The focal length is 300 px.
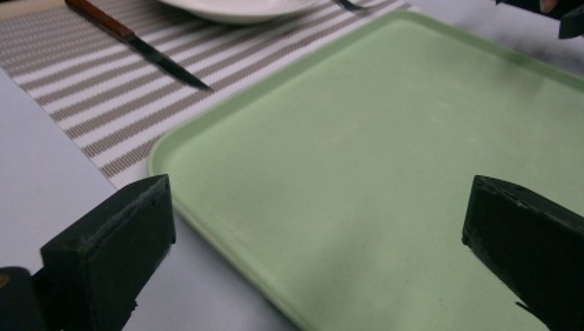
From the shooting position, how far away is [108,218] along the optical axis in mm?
61

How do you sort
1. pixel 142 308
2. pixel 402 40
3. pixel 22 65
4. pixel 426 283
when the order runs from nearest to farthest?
1. pixel 142 308
2. pixel 426 283
3. pixel 22 65
4. pixel 402 40

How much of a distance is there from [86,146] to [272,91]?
14.0 centimetres

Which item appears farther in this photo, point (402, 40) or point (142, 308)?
point (402, 40)

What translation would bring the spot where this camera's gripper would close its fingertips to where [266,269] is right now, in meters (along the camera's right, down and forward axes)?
(-0.023, 0.046, 0.041)

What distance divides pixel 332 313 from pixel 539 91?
32.3cm

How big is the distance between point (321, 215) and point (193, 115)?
0.409 feet

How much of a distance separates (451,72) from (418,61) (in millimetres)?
35

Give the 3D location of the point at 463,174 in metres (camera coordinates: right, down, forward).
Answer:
(0.125, 0.006, 0.217)

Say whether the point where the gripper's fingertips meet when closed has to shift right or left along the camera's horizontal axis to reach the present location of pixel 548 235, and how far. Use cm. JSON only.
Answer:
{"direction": "right", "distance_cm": 4.6}

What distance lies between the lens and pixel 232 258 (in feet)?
0.488

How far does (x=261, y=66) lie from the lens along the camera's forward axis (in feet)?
0.918

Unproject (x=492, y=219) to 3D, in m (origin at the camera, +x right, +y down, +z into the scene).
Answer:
(0.052, 0.014, 0.077)

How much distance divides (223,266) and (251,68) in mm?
187

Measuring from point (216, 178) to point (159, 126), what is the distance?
67 millimetres

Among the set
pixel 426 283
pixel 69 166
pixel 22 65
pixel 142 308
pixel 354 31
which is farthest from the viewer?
pixel 354 31

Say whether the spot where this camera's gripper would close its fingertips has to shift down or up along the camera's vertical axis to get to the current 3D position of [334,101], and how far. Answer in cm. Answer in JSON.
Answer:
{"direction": "up", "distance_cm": 6.2}

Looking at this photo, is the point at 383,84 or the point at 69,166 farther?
the point at 383,84

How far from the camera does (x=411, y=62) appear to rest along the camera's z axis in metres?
0.313

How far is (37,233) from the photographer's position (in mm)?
158

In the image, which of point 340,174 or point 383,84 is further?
point 383,84

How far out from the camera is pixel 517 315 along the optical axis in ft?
0.509

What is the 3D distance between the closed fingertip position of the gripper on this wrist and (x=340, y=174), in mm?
93

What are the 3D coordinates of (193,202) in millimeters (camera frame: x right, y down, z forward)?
(-58, 21, 177)

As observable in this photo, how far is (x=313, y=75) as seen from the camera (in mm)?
275

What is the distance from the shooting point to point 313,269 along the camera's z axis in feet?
0.520

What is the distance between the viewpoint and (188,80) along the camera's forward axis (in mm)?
252
